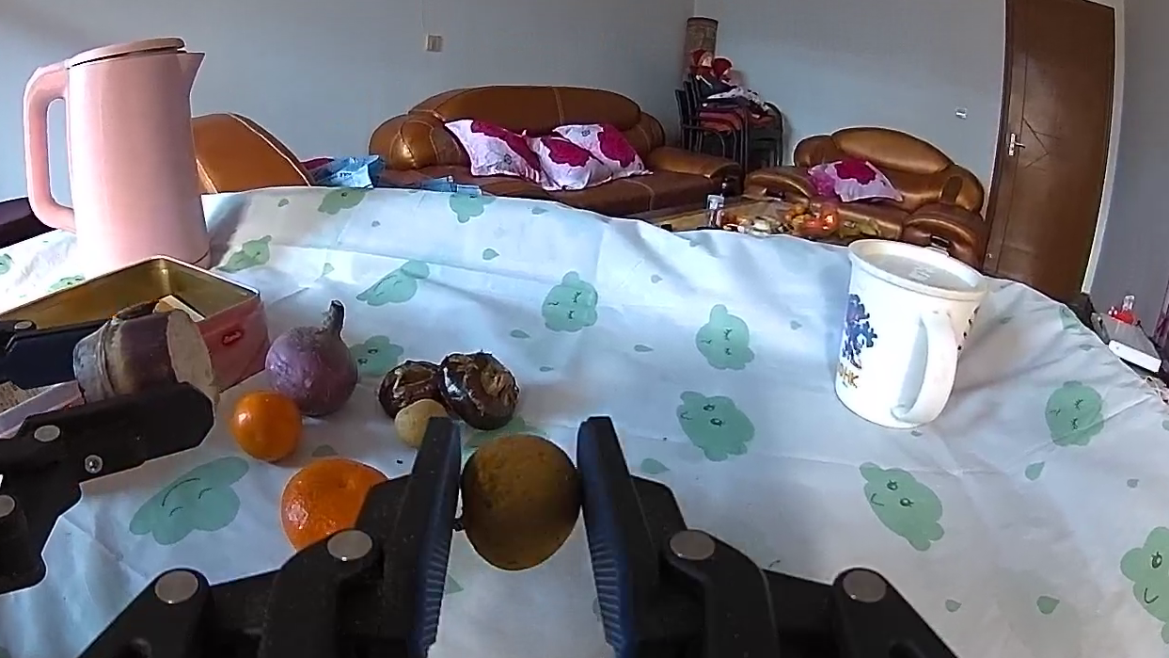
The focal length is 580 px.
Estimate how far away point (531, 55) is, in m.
3.374
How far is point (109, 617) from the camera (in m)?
0.150
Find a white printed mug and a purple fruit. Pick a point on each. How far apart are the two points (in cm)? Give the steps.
White printed mug: pixel (911, 305), depth: about 26.5 cm
Purple fruit: pixel (310, 365), depth: about 28.2 cm
Difference in the image plane: about 32.5 cm
Depth difference = 28.2 - 26.5 = 1.7 cm
Distance = sqrt(difference in the image plane^2 + depth difference^2) = sqrt(32.5^2 + 1.7^2) = 32.5 cm
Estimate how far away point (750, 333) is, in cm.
40.1
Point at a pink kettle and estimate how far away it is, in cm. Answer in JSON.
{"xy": [133, 174], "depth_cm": 42.2}
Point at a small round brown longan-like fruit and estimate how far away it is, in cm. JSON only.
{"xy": [519, 484], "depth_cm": 10.6}
